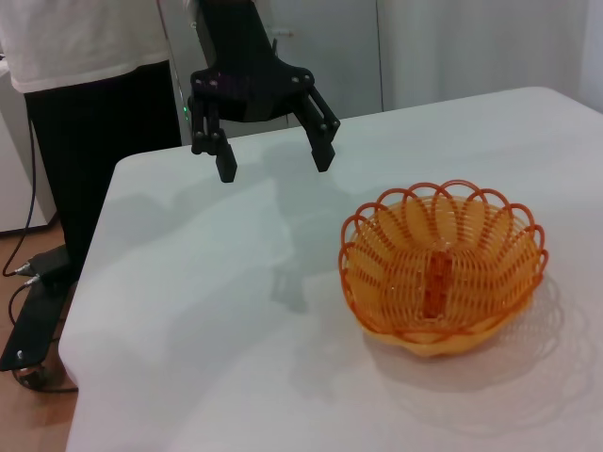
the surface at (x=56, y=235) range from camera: 1.99 meters
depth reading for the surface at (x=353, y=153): 0.70 meters
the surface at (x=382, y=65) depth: 1.86 meters
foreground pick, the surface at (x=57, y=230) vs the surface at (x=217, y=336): the surface at (x=217, y=336)
